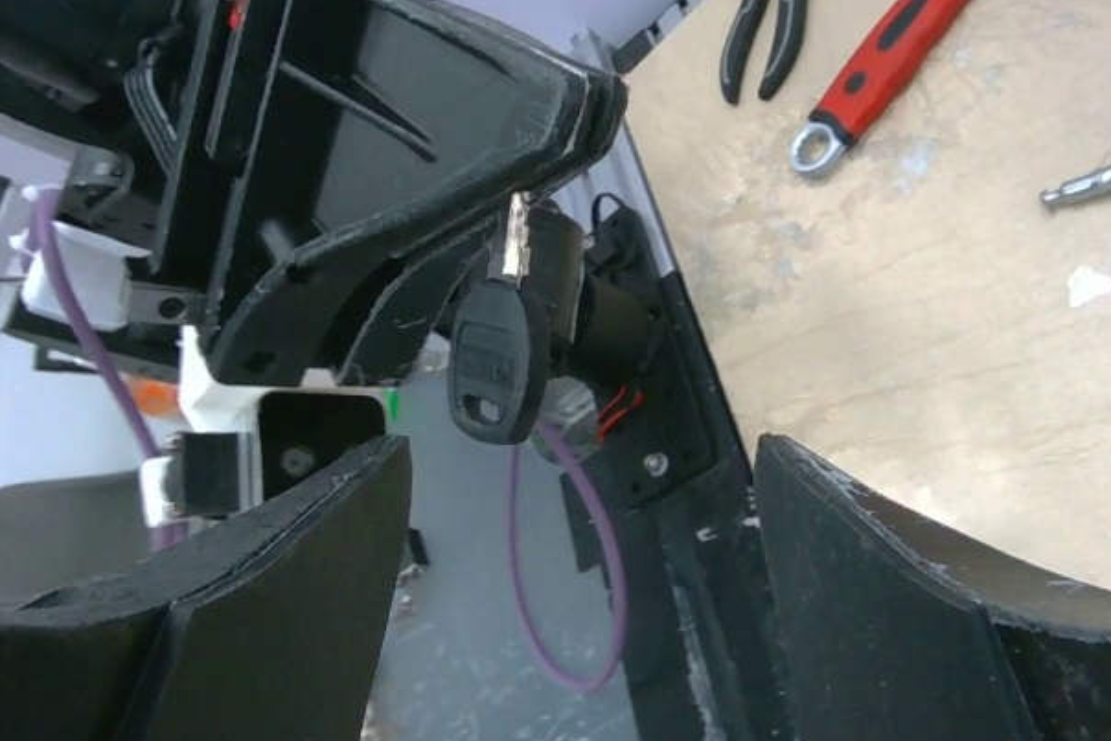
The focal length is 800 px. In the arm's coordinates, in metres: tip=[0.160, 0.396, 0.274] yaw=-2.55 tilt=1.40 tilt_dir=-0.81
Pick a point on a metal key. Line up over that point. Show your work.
Metal key: pixel (501, 339)
Where the gripper would land: (578, 459)
Gap right in the image ≈ 0.003 m
Gap up in the image ≈ 0.016 m
Image right, in the arm's axes = (cos(yaw), sin(yaw)) = (cos(-2.55), sin(-2.55)) = (-0.830, -0.558)
Image up, in the arm's axes = (-sin(yaw), cos(yaw)) = (0.558, -0.830)
Move = gap right × image right + gap up × image up = 0.003 × (-0.830, -0.558) + 0.016 × (0.558, -0.830) = (0.006, -0.015) m
New position = tip + move = (0.160, 0.396) + (0.006, -0.015) = (0.166, 0.381) m
Length of the move = √(0.006² + (-0.015)²) = 0.016 m
Already lined up (within 0.02 m)? 0.016 < 0.02, so yes
